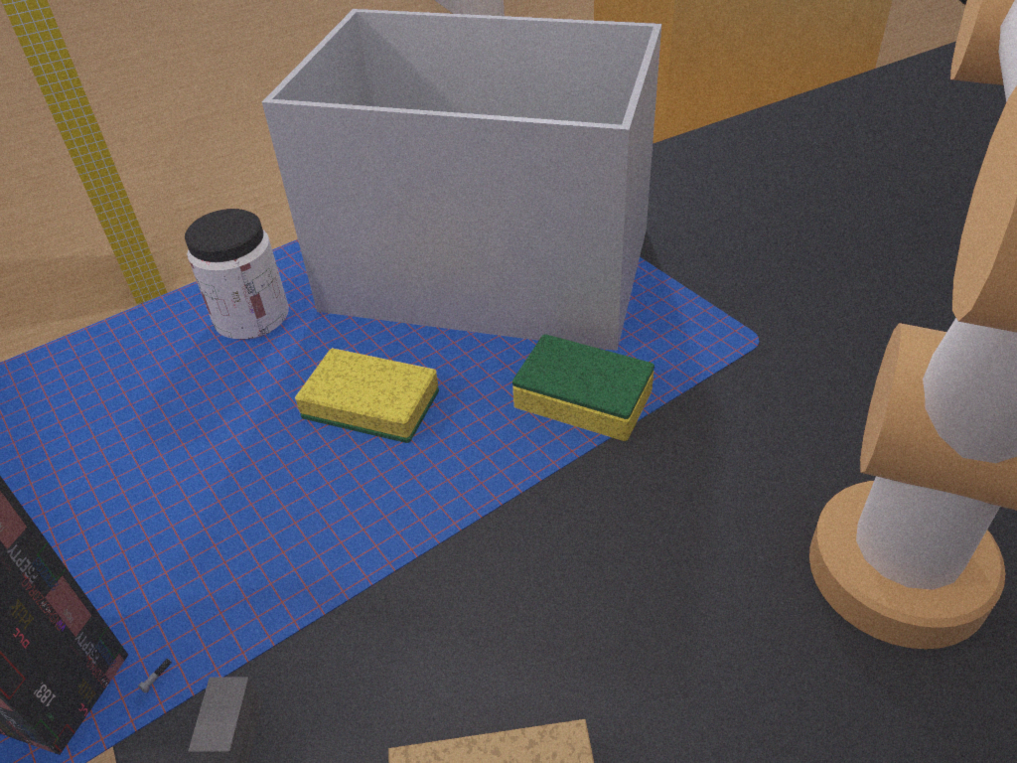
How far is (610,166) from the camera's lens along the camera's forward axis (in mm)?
657

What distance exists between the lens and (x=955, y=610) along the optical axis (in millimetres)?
543

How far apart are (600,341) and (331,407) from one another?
0.818 feet

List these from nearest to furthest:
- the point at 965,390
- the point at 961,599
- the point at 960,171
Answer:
the point at 965,390, the point at 961,599, the point at 960,171

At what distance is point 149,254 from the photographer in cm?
194.4

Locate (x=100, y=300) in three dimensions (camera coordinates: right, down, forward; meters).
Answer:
(-0.968, -0.192, 2.027)

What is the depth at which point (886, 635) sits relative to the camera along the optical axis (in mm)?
558

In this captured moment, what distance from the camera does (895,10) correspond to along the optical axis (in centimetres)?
303.2

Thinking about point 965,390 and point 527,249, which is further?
point 527,249

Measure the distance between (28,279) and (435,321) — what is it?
67.39 inches

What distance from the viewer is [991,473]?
45.8 centimetres

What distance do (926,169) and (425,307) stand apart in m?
0.613

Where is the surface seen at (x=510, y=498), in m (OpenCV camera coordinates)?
(0.002, 0.091, 0.668)

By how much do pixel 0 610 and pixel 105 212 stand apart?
1.567 m

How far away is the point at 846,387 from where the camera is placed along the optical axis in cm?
73.8

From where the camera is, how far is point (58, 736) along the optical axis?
20.96 inches

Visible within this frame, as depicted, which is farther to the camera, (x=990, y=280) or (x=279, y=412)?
(x=279, y=412)
